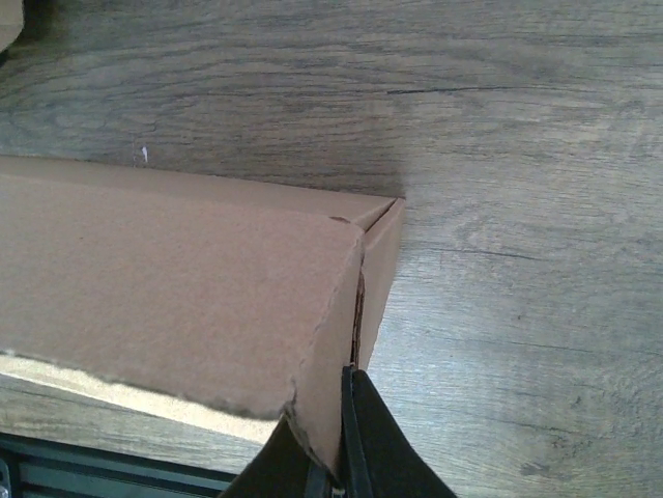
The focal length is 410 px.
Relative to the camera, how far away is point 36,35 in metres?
0.317

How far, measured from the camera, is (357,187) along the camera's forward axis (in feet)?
0.916

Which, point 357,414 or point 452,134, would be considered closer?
point 357,414

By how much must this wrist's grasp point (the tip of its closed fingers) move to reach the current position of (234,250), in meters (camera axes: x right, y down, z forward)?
(-0.029, -0.034, 0.023)

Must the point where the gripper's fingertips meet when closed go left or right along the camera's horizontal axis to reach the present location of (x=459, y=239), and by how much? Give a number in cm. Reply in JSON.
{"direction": "right", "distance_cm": 8.5}

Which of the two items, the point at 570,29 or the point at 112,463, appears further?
the point at 112,463

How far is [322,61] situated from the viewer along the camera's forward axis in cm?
27.2

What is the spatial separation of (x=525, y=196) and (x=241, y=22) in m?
0.226

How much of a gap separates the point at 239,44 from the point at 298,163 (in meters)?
0.094

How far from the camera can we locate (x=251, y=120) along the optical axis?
0.289m

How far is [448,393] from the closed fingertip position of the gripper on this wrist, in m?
0.218

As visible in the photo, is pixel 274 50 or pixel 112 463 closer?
pixel 274 50

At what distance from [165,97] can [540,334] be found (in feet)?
1.033

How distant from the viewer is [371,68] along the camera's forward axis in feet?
0.873

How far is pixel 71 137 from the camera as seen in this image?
0.323 meters

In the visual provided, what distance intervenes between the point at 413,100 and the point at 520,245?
11.7cm

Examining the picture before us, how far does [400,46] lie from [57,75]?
0.269 metres

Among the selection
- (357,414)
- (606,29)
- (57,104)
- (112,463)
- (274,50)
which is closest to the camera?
(357,414)

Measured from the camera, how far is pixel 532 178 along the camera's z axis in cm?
25.4

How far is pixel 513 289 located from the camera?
0.871 ft

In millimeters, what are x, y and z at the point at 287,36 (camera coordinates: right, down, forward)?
(-29, -145, 275)

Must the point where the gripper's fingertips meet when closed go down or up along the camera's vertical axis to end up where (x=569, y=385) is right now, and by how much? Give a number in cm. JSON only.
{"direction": "down", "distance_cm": 5.6}

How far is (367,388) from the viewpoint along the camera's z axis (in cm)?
8.1

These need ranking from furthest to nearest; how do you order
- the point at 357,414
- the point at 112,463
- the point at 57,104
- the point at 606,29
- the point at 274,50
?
the point at 112,463 > the point at 57,104 > the point at 274,50 > the point at 606,29 > the point at 357,414

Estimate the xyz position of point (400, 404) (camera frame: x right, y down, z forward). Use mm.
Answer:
(52, 113, 294)

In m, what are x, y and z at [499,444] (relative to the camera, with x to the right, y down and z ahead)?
(0.120, 0.138, 0.282)

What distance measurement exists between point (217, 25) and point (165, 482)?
1.229 feet
